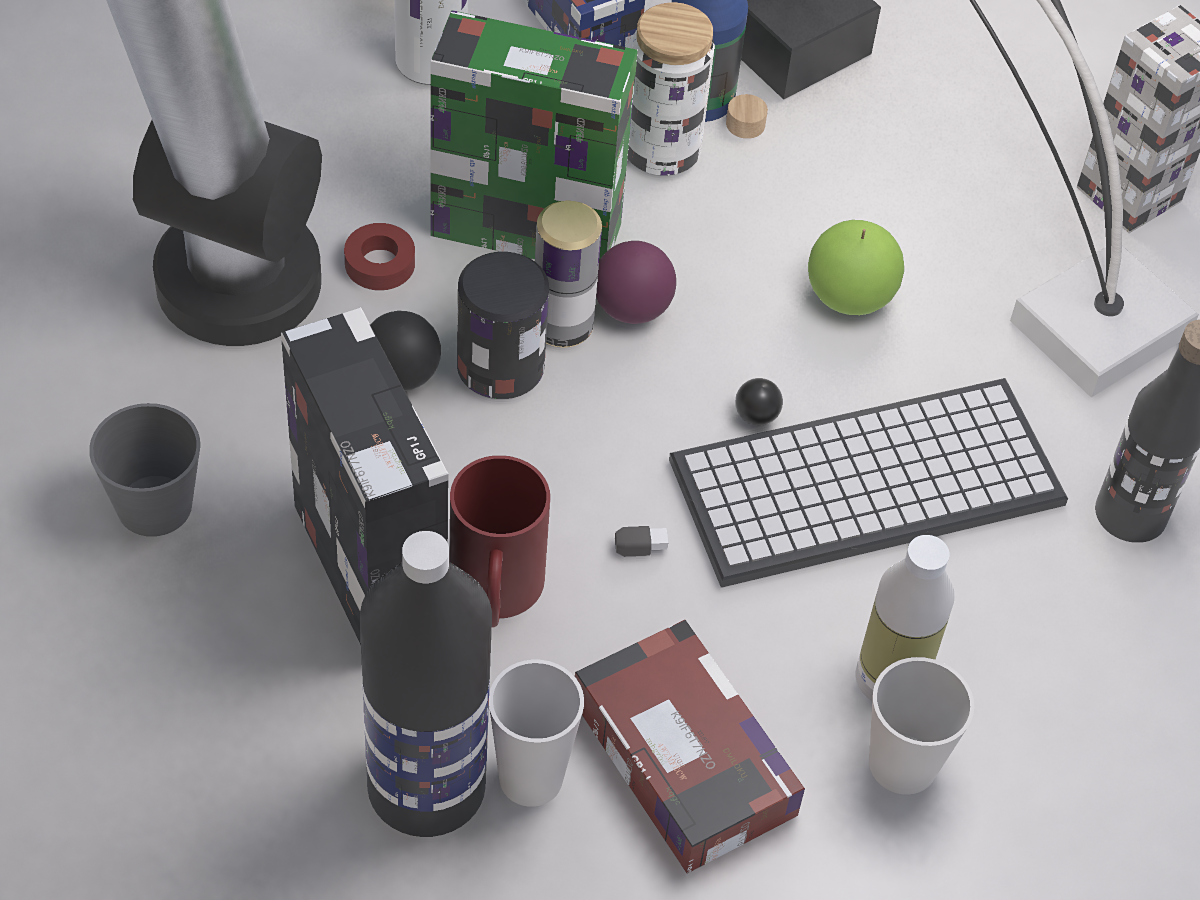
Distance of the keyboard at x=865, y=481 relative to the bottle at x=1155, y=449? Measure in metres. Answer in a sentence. The direct distance between the bottle at x=1155, y=449 and the keyboard at x=865, y=481 works out to 0.24 meters.
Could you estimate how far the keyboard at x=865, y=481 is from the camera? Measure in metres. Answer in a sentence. The picture puts the keyboard at x=865, y=481 at a depth of 1.94 meters.
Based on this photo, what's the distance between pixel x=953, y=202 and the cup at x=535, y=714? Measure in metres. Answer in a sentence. From pixel x=953, y=202 to the cup at x=535, y=714 it is 0.68 meters.
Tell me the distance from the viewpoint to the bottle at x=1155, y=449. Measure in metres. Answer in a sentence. In camera coordinates, the bottle at x=1155, y=449 has a depth of 1.85 meters.
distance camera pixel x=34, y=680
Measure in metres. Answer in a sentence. From the lens, pixel x=34, y=680 is about 1.81 meters away.
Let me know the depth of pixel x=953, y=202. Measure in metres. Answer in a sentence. Measured from the camera, pixel x=953, y=202 is 2.16 meters away.
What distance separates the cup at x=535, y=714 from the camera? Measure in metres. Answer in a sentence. Along the camera's viewing axis, the cup at x=535, y=714 is 1.76 meters out.
